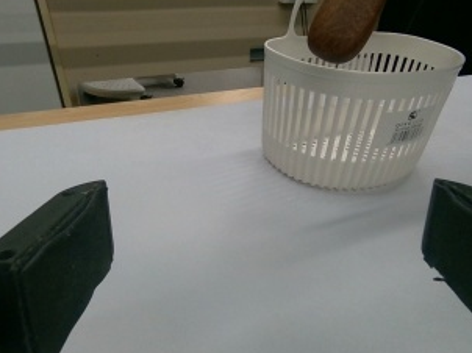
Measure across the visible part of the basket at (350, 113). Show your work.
Real span ≈ 14.5 cm
Edges: (264, 66), (429, 138)
Span in the image = √((429 − 264)² + (138 − 66)²) = 180 px
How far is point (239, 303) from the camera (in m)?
0.19
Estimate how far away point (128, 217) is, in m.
0.25
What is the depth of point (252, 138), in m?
0.35
